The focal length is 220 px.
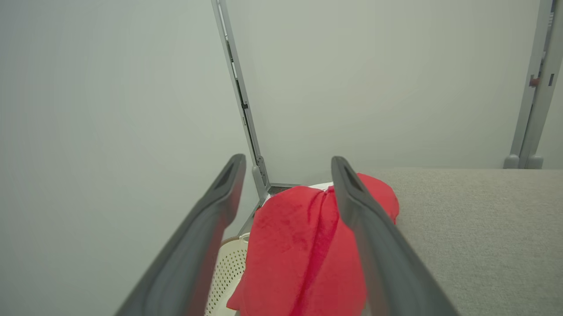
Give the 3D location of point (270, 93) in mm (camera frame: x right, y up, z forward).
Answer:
(-43, 243, 879)

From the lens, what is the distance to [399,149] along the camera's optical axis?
80.5 centimetres

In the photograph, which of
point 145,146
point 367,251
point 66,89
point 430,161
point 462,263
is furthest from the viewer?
point 430,161

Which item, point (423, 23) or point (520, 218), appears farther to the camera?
point (423, 23)

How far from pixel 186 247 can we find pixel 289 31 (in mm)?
836

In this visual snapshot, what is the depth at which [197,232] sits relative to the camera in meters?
0.067

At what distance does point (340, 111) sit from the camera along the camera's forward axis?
81.7cm

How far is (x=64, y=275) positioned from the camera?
1.092 ft

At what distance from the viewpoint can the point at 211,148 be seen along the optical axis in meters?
0.685

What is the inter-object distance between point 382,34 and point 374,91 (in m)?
0.180

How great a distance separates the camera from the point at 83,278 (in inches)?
14.08

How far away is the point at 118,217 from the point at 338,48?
0.777 meters

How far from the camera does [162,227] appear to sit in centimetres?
51.1

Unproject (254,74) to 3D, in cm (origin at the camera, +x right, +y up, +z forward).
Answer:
(-10.9, 31.8, 86.8)

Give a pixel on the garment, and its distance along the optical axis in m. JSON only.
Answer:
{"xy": [298, 237], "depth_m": 0.270}

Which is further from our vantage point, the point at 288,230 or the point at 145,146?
the point at 145,146

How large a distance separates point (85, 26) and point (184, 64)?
23.7 cm

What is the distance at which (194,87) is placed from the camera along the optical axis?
61.8 cm
